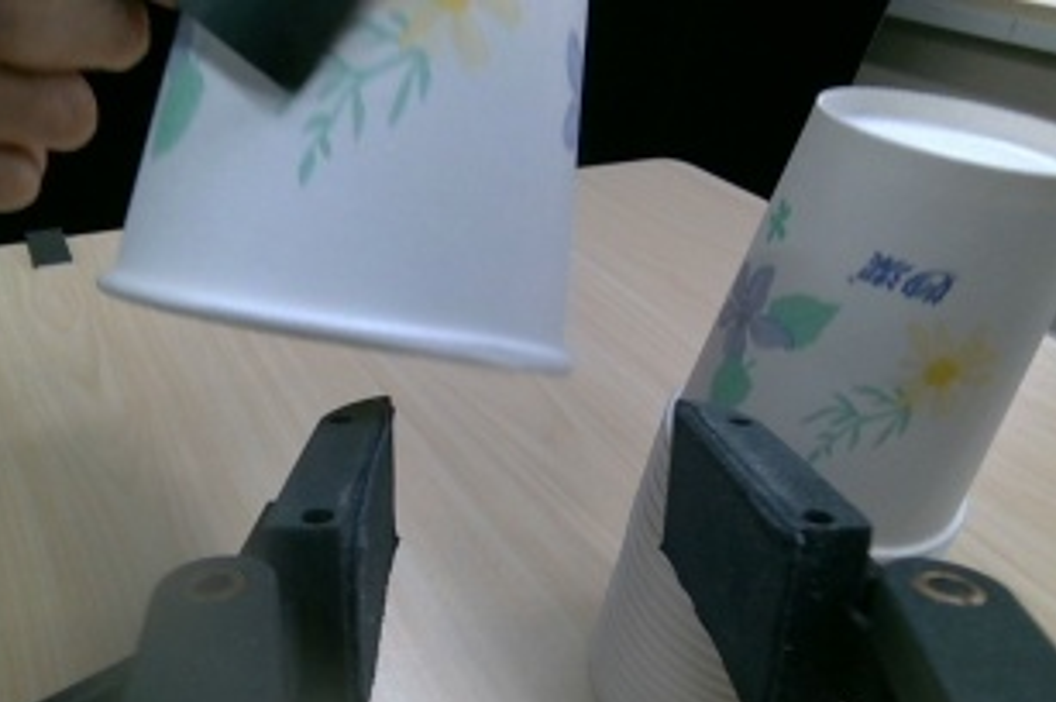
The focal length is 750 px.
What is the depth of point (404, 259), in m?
0.114
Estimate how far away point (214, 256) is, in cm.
11.3
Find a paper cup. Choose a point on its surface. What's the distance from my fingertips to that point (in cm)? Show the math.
Where the fingertips would meet: at (525, 456), depth ≈ 11.2 cm
Paper cup: at (940, 201), depth ≈ 12.5 cm
Forward = object depth - fingertip depth = 12.5 - 11.2 = 1.3 cm
Right of the fingertips ≈ 7.1 cm
Down from the fingertips ≈ -4.2 cm
Straight-line distance = √(forward² + right² + down²) = √(1.3² + 7.1² + (-4.2)²) = 8.4 cm
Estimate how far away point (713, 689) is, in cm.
19.8
